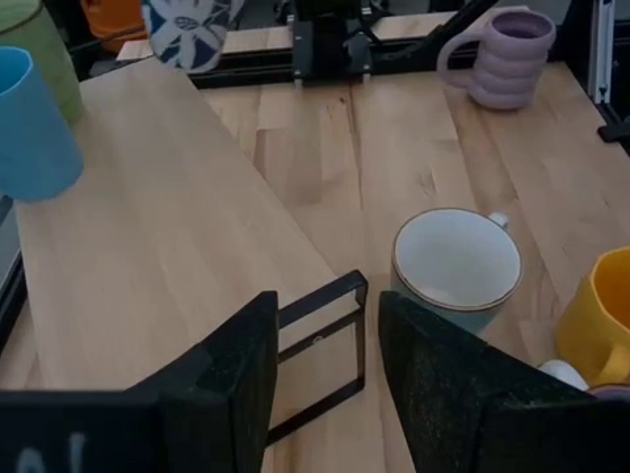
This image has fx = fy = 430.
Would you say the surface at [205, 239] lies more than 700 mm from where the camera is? no
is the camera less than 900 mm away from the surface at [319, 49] yes
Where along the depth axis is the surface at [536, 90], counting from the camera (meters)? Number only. 0.631
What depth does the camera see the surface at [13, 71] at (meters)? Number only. 0.329
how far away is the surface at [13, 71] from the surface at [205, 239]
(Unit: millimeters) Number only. 213
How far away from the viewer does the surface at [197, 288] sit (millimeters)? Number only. 276
